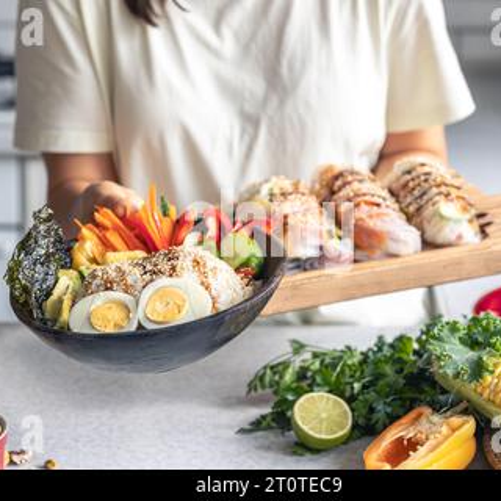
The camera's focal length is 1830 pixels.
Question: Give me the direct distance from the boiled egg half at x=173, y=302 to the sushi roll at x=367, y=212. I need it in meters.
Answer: About 0.30 m.

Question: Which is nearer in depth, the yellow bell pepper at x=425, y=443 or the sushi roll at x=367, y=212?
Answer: The yellow bell pepper.

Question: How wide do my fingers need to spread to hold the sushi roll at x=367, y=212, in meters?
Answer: About 0.05 m.

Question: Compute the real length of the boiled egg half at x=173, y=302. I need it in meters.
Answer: About 0.05 m.

